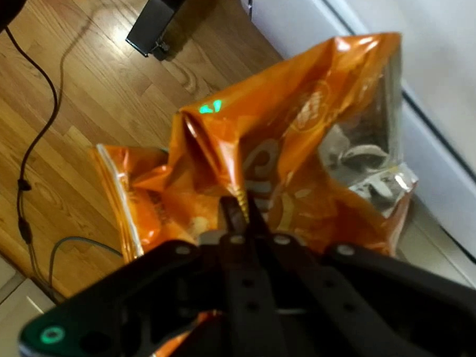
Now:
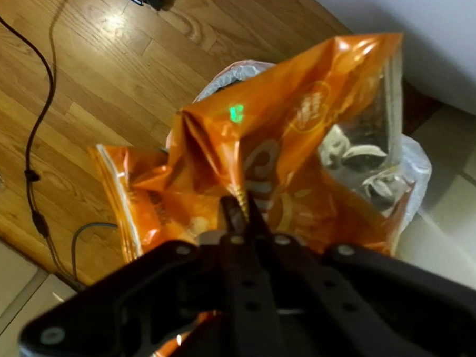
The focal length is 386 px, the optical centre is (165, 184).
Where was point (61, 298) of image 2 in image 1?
[34, 303]
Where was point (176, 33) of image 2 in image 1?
[174, 82]
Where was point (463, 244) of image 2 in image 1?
hidden
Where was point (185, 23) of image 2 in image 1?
[183, 74]
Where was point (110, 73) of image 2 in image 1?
[110, 106]
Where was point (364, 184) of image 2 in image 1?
moved
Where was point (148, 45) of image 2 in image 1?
[147, 87]
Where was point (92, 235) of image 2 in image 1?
[72, 247]
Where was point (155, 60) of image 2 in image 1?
[152, 102]
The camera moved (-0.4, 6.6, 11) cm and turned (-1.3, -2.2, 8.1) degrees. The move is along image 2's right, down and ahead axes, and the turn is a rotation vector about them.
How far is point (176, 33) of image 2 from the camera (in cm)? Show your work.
Same point in image 1: (174, 82)
Lens distortion: small
Without the rotation = (174, 82) rotated by (1.3, 2.2, -8.1) degrees = (174, 71)
Shift in y = 71 - 33 = 38 px
Pixels from centre = 71 - 184 = -113 px
Depth = (focal length * move down - pixels from centre * move ahead) / shift = (386 * 6.6 - (-113) * 11) / 38 = (2547.6 - (-1243)) / 38 = 3790.6 / 38 = 99.8 cm
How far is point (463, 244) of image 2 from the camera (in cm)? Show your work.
Same point in image 1: hidden, so can't triangulate
Estimated depth ~ 63.3 cm
